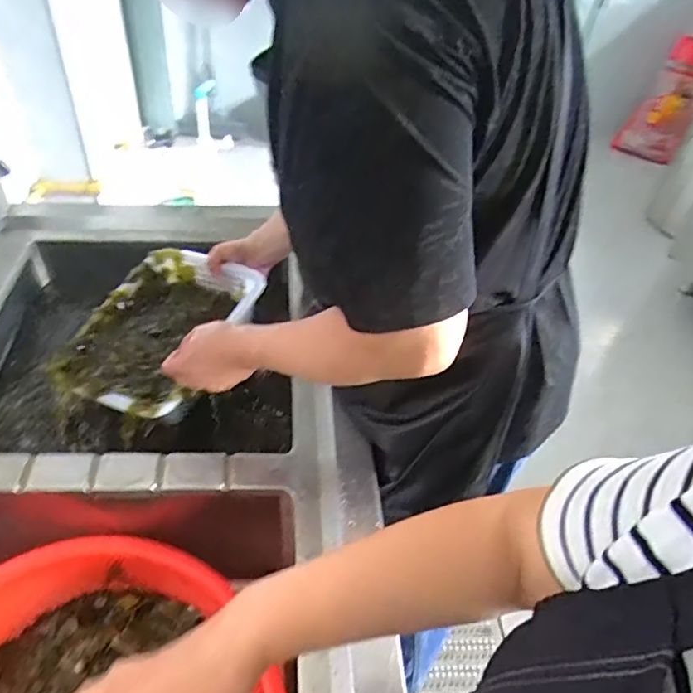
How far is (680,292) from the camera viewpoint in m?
2.290

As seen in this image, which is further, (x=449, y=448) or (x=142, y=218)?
(x=142, y=218)

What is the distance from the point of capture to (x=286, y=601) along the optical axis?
347mm

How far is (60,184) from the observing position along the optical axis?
1202 mm

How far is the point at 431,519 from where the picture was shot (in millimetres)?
376

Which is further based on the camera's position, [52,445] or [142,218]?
[142,218]

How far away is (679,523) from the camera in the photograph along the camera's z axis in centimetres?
23.7

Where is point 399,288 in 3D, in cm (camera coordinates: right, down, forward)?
(4.1, -4.5, 43.8)

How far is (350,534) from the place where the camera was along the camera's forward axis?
0.616m

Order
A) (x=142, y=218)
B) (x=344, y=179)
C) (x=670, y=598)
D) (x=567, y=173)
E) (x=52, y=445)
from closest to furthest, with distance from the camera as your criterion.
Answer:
(x=670, y=598) → (x=344, y=179) → (x=567, y=173) → (x=52, y=445) → (x=142, y=218)

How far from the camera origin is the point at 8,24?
997 mm

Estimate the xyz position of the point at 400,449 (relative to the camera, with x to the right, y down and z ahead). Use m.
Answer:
(0.064, 0.125, 0.662)

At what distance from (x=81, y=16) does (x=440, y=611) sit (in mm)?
2046

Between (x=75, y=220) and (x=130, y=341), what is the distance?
456mm

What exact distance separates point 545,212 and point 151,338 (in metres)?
0.558

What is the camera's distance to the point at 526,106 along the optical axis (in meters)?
0.452

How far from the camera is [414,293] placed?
43.6cm

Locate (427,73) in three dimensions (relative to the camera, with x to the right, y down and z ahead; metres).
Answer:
(0.052, -0.179, 0.376)

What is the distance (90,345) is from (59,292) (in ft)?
1.113

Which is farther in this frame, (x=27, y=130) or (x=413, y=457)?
(x=27, y=130)

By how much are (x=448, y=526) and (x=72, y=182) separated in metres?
1.188

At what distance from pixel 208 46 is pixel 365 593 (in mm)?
2744

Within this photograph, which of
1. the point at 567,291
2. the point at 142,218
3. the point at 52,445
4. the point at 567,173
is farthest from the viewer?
the point at 142,218
